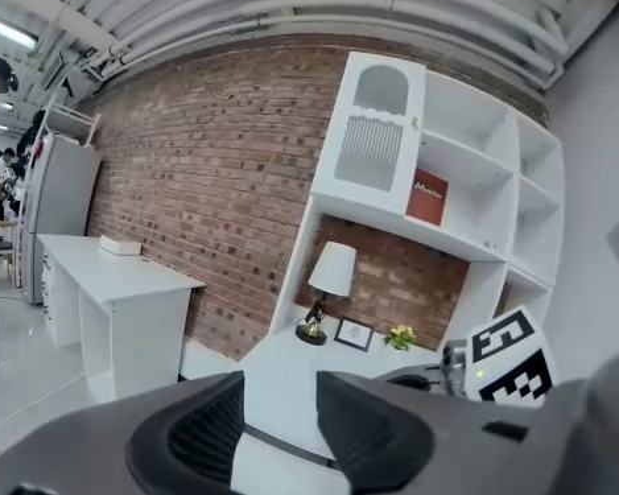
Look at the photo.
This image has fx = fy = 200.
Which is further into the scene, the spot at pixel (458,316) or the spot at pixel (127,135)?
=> spot at pixel (127,135)
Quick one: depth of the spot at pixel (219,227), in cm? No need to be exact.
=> 105
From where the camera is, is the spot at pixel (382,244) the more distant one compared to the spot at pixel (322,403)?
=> yes
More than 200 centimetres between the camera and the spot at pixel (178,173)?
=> no
